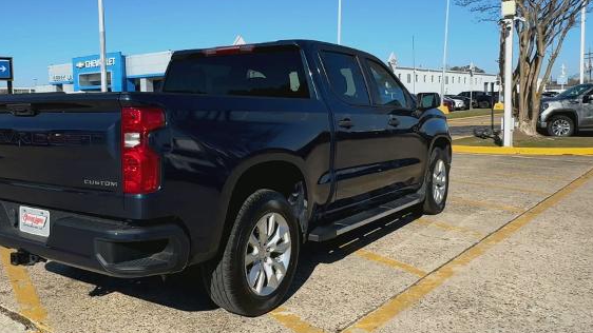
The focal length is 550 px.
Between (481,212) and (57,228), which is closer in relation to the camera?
(57,228)

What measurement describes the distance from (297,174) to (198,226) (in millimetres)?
1058

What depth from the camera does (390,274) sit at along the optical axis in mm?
4406

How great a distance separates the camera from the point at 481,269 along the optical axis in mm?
4532

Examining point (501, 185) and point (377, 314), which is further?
point (501, 185)

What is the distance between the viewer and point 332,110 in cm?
427

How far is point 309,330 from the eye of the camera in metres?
3.41

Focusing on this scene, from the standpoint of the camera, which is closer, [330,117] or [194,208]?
[194,208]

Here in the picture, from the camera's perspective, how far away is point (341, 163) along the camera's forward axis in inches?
171

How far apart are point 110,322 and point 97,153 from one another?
1.20 m

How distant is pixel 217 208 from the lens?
10.4 ft

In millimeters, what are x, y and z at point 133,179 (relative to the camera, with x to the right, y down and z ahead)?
(-854, 69, 2868)

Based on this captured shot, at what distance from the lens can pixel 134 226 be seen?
2886 mm

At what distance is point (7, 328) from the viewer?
11.2 feet

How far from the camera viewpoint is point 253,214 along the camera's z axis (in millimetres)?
3441

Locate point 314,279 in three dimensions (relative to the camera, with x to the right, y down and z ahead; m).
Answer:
(0.15, 0.90, 4.32)

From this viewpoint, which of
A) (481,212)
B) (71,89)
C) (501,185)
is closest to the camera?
(481,212)

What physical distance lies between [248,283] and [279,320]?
0.33 meters

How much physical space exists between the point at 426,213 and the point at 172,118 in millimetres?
4320

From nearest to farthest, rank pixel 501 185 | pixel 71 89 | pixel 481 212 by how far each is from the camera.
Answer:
pixel 481 212, pixel 501 185, pixel 71 89

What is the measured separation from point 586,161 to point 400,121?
8165 mm

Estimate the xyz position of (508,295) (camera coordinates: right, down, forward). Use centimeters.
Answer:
(154, 94, 396)

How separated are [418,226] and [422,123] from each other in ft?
3.71
